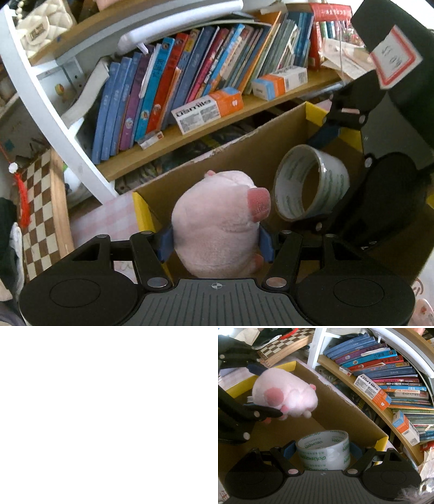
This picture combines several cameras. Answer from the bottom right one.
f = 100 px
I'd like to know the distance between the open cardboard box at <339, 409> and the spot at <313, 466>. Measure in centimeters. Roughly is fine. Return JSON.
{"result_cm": 11}

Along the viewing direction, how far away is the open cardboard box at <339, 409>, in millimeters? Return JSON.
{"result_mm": 178}

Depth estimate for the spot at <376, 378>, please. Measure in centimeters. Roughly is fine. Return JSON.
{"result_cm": 31}

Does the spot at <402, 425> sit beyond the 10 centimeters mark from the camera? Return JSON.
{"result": true}

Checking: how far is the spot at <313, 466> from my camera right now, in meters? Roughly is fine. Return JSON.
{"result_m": 0.11}

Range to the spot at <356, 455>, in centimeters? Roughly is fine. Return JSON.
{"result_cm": 11}

